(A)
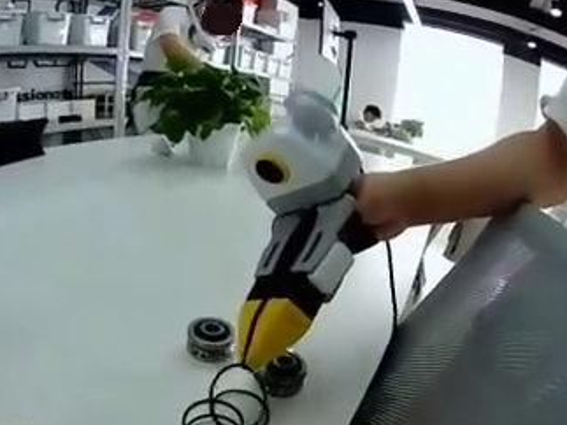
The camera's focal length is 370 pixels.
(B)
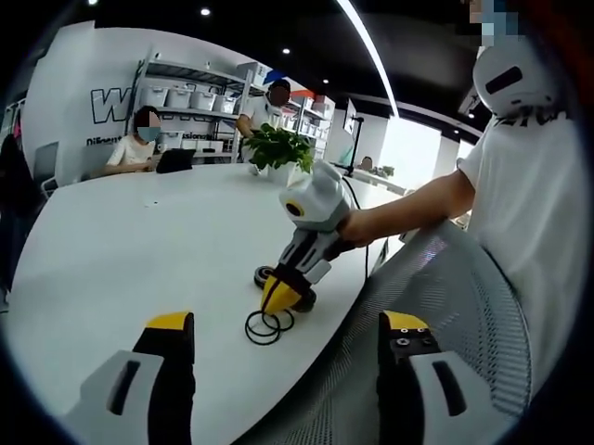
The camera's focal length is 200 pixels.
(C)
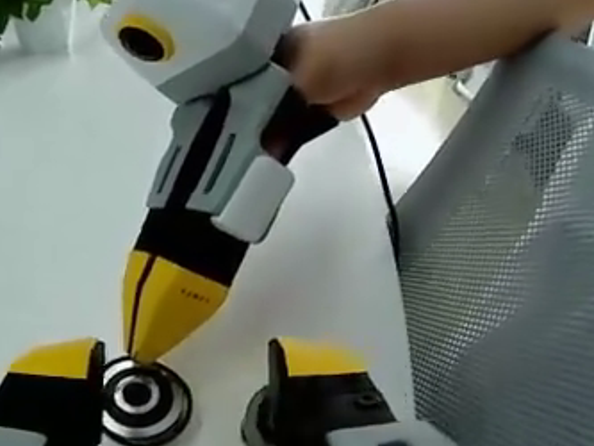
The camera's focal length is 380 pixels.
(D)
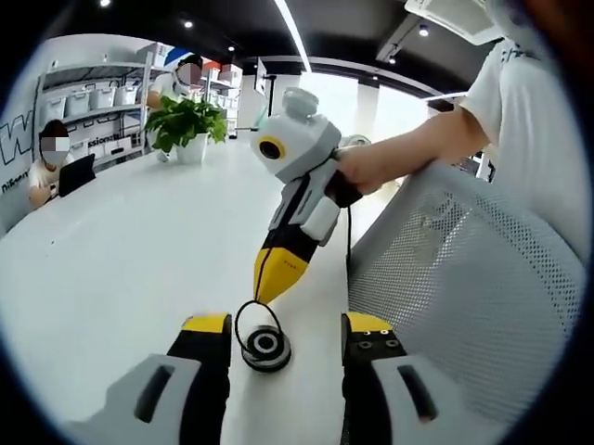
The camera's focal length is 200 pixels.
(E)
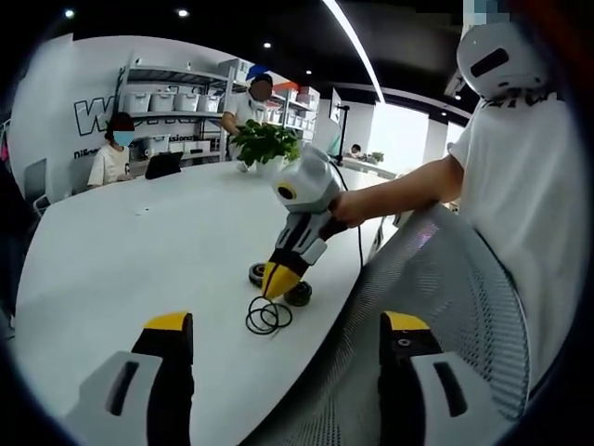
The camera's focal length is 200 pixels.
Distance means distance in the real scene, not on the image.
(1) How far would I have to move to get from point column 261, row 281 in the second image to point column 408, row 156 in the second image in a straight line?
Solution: About 5.91 m, straight-line.
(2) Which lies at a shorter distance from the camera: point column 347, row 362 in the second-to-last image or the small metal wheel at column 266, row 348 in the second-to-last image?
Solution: Point column 347, row 362 in the second-to-last image is in front.
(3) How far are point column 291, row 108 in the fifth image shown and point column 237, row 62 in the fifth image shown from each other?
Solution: ~2.22 m
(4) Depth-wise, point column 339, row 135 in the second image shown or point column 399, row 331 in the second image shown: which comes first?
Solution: Point column 399, row 331 in the second image shown, by the look of it.
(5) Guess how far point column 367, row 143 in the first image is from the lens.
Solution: About 3.74 m from the camera.
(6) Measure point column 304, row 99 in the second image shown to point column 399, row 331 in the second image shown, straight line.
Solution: Roughly 4.28 m.
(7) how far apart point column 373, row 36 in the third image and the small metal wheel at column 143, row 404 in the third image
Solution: approx 0.22 m
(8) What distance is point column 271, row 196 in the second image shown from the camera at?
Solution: Close to 0.76 m.
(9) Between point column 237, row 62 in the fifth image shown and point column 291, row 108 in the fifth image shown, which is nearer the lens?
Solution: Point column 237, row 62 in the fifth image shown is the nearer one.
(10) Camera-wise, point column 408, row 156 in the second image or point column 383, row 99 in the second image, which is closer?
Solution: That would be point column 383, row 99 in the second image.
